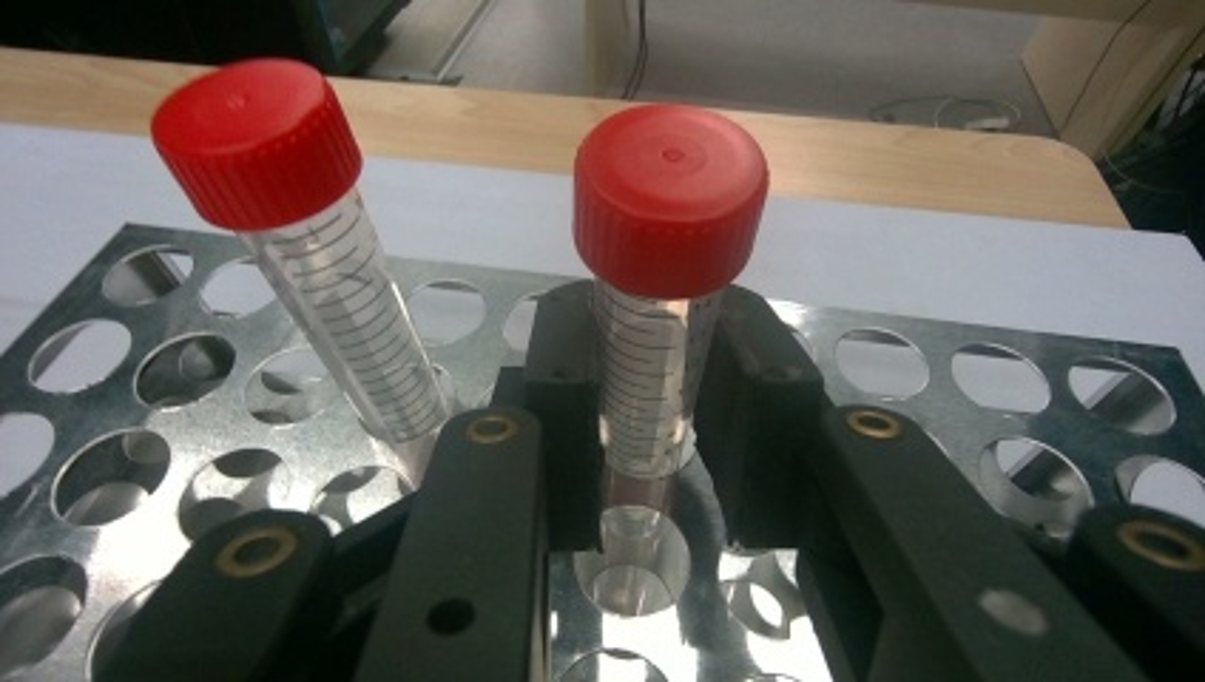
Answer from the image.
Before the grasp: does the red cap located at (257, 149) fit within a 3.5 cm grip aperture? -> yes
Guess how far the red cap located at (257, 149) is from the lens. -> It's roughly 6.8 cm from the lens.
